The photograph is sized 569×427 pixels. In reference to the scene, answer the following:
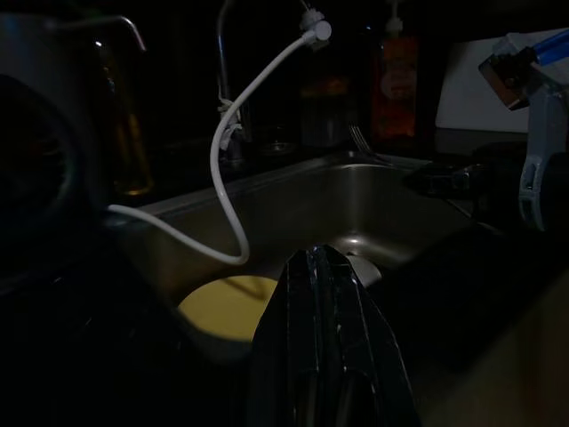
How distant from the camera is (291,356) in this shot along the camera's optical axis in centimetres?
6.8

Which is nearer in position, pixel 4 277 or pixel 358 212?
pixel 4 277

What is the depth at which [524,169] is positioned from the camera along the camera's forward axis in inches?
9.97

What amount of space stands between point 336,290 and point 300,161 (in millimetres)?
632

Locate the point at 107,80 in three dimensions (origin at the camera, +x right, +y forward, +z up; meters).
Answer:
(-0.248, 0.495, 0.183)

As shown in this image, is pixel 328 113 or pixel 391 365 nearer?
pixel 391 365

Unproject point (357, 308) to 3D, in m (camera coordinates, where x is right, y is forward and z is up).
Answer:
(0.015, 0.077, -0.021)

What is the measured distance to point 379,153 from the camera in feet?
2.402

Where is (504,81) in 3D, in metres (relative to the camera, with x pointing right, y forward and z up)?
(0.153, 0.249, 0.091)

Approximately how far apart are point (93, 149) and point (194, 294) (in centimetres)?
25.5

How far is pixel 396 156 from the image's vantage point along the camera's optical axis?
2.305 ft

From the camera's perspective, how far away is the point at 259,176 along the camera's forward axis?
64.7 cm

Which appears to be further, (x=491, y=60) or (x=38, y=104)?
(x=38, y=104)

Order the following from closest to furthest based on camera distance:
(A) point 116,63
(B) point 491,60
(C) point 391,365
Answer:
(C) point 391,365
(B) point 491,60
(A) point 116,63

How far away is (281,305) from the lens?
0.082m

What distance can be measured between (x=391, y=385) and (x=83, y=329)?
0.246 metres

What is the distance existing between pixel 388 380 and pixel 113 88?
1.806 ft

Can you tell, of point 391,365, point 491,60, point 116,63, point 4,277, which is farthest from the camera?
point 116,63

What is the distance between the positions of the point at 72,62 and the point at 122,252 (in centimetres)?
25.9

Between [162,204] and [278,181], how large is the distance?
0.208 metres

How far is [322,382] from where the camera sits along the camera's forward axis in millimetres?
64

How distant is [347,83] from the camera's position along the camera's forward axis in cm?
73.4

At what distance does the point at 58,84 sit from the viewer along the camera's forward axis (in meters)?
0.428
